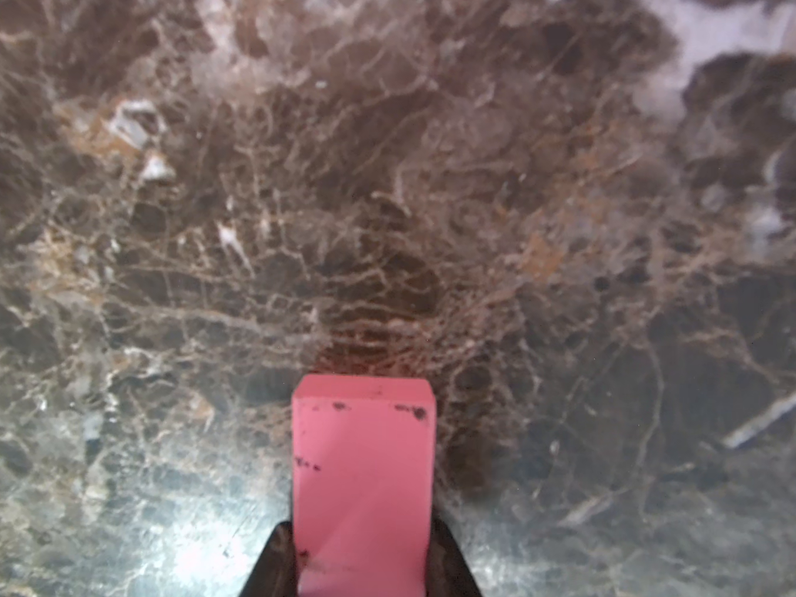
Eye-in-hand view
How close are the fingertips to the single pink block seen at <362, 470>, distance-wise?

0.026 m

